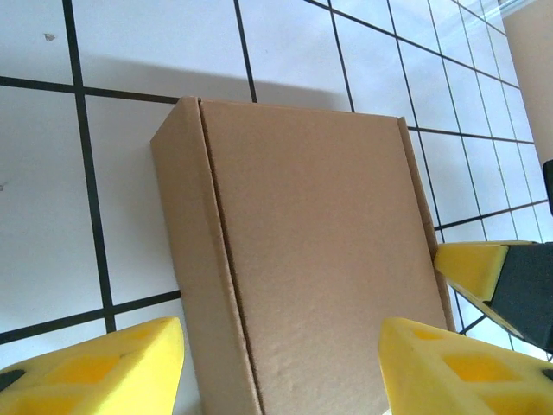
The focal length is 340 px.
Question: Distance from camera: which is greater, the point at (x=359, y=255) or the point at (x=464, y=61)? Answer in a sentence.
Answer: I'd go with the point at (x=464, y=61).

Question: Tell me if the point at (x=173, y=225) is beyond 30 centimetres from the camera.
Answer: no

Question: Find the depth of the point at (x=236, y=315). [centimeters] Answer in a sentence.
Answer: It's about 12.8 centimetres away.

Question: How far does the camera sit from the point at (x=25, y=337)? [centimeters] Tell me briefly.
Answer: Roughly 12.7 centimetres.

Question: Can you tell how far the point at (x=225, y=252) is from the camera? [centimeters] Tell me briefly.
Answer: Depth: 13.0 centimetres.

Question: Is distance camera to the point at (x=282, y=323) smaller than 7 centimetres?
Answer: no

